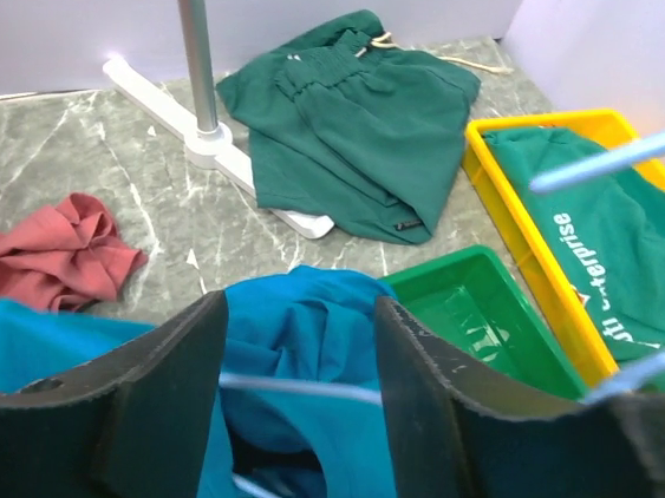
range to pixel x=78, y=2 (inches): 20.8
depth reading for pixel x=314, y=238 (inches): 20.8
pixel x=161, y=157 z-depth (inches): 21.8
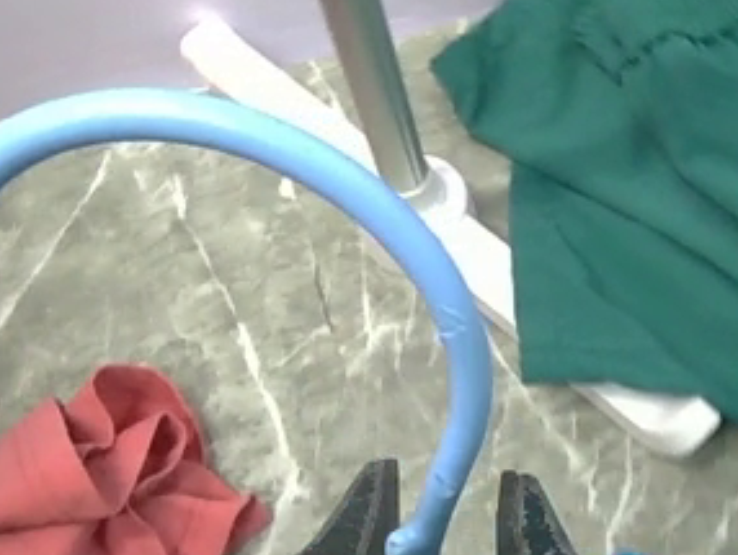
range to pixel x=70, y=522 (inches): 15.8
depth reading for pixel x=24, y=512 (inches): 15.6
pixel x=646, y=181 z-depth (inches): 19.7
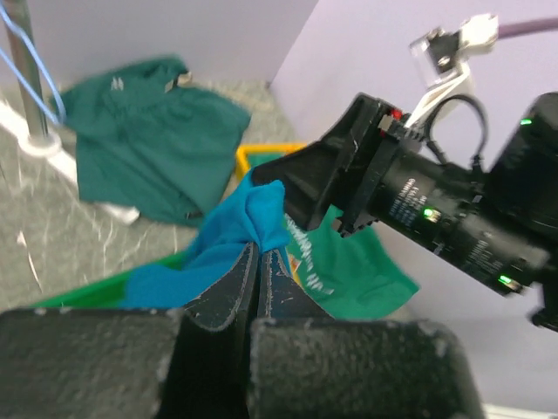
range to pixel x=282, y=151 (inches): 28.3
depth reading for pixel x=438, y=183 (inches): 8.8
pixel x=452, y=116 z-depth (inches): 23.6
